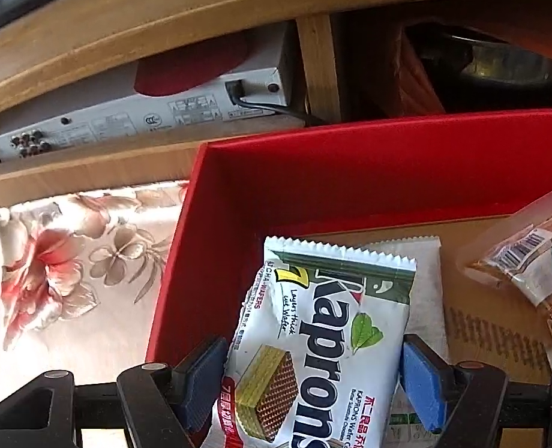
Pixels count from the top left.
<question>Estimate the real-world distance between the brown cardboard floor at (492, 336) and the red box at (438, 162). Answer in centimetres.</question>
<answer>9.0 cm</answer>
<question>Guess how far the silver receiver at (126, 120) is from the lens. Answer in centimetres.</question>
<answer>30.6 cm</answer>
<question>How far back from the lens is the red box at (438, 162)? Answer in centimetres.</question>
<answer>21.4 cm</answer>
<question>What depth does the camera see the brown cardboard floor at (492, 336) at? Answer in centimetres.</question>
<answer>18.5 cm</answer>
